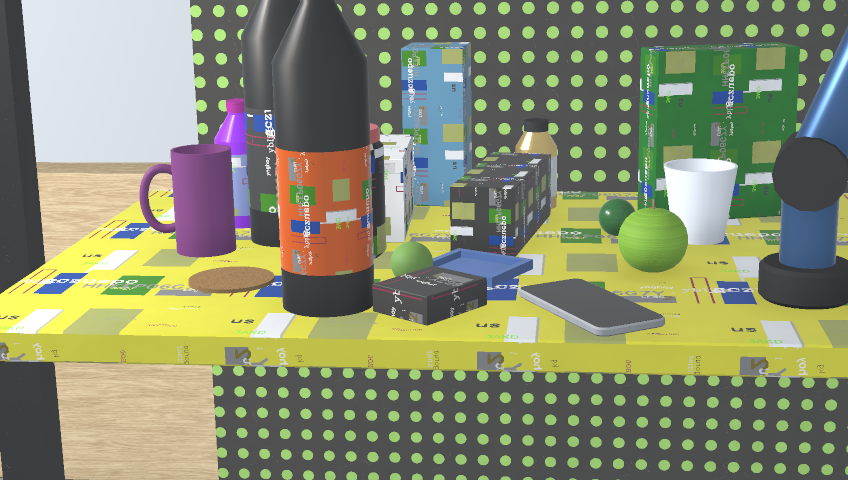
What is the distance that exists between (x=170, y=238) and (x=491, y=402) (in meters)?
0.746

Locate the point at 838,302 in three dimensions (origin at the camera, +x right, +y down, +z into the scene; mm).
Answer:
(382, 58, 1221)

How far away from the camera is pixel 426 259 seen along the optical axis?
131.0cm

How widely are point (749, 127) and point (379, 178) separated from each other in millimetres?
458

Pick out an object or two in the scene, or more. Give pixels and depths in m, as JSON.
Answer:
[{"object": "box", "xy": [717, 116], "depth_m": 1.541}]

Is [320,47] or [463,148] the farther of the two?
[463,148]

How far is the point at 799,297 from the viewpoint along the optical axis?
3.996ft

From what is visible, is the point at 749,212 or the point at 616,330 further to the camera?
the point at 749,212

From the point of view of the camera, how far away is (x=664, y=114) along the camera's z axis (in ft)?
5.012

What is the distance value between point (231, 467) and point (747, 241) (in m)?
1.052

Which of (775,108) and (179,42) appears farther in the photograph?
(179,42)

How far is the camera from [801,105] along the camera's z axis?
193.8 cm

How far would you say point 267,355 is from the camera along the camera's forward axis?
46.50 inches

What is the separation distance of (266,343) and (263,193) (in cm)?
33.1

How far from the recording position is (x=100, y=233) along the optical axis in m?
1.563

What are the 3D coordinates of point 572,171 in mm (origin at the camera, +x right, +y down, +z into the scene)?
(224, -104, 2000)

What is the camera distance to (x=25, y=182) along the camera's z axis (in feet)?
9.194

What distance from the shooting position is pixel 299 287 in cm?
122.6
